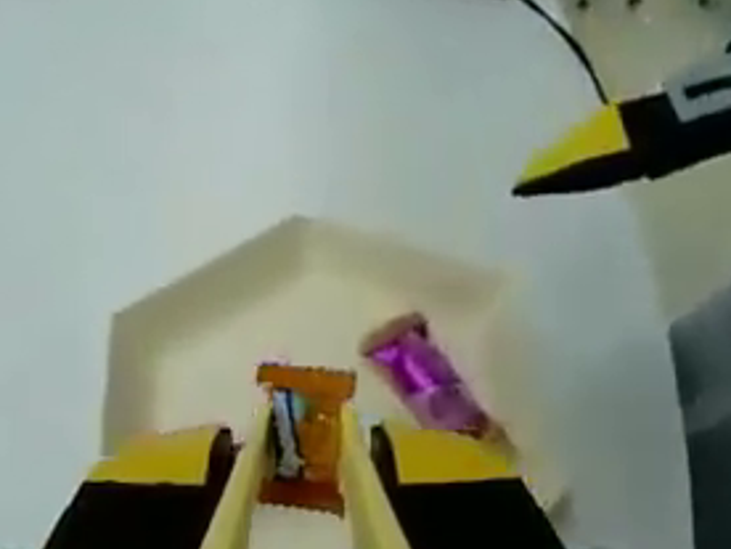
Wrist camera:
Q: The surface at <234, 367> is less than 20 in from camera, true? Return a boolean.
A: true
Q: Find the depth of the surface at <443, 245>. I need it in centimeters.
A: about 33.8 cm
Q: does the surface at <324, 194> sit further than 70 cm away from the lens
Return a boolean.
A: false
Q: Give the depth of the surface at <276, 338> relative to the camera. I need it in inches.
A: about 11.4 in
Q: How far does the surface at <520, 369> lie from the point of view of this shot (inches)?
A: about 10.3 in
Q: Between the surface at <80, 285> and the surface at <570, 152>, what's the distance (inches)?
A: about 10.7 in
